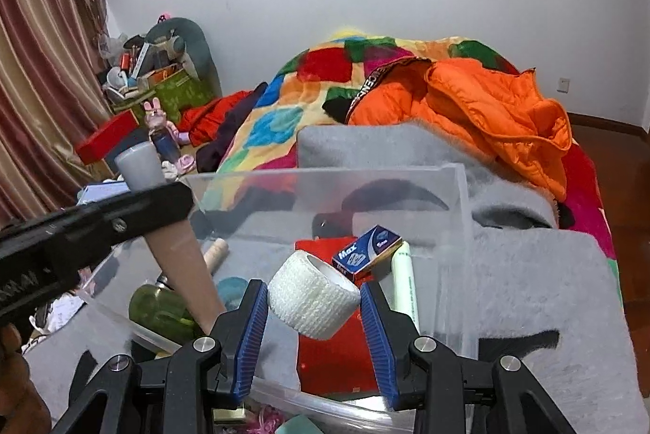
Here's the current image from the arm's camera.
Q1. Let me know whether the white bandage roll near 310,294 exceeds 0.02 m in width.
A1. Yep

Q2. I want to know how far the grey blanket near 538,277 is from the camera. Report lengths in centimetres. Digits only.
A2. 16.6

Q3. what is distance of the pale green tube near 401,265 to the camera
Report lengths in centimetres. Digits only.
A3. 19.9

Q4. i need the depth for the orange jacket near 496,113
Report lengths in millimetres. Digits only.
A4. 322

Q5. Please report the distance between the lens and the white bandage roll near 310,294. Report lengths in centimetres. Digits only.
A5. 11.0

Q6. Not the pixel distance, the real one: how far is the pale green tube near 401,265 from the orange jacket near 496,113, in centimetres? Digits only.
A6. 28.5

